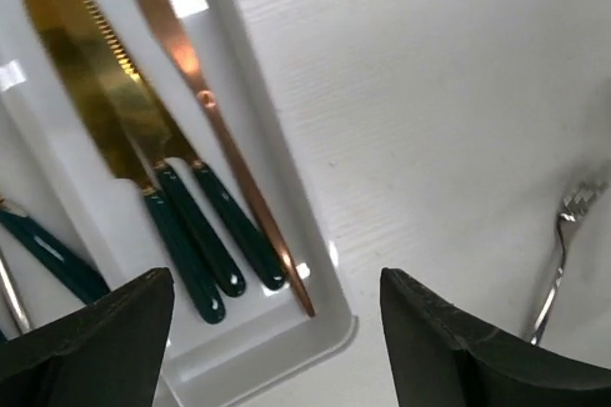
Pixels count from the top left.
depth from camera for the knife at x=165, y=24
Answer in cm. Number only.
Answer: 22.8
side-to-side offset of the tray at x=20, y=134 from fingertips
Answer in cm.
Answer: left by 11.8
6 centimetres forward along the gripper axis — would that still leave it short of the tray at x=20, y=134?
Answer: yes
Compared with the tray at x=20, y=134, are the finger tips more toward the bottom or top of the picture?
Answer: bottom
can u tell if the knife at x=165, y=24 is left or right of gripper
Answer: left
